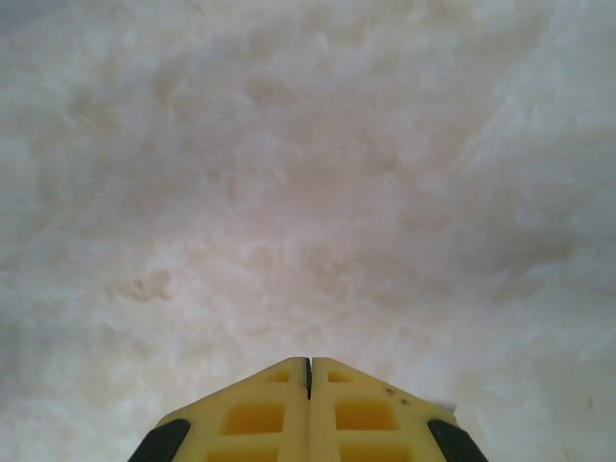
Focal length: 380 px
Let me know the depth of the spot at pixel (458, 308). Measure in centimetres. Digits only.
22.3
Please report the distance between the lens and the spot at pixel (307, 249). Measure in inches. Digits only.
10.8
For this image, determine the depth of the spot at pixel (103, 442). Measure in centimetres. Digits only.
29.3
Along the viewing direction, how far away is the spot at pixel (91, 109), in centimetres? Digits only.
44.2
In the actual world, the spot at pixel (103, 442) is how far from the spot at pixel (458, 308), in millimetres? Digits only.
285
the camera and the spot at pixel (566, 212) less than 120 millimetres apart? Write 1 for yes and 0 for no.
0
